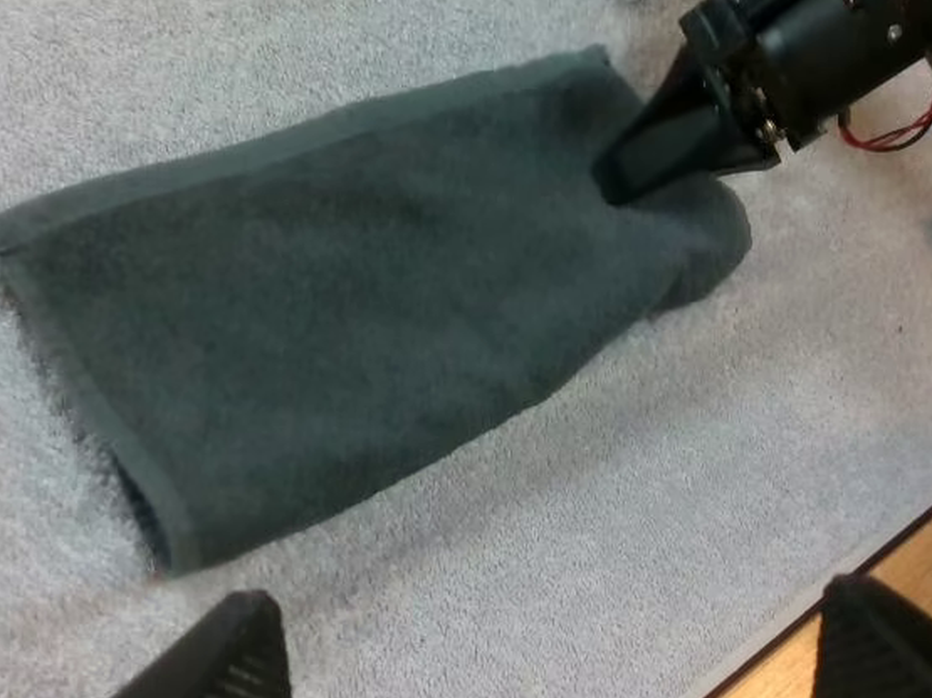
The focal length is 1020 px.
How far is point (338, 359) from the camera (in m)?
0.38
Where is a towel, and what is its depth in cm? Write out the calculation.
Location: (358, 314)
Opposite edges: (302, 124), (462, 443)
Size in pixels = sqrt((462 - 302)^2 + (443 - 124)^2) = 357 px
True size ≈ 14.0 cm
Depth = focal length * true size / size in pixels = 1020 * 14.0 / 357 = 40.0 cm
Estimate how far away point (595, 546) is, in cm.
40.9
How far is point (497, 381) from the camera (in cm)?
40.7
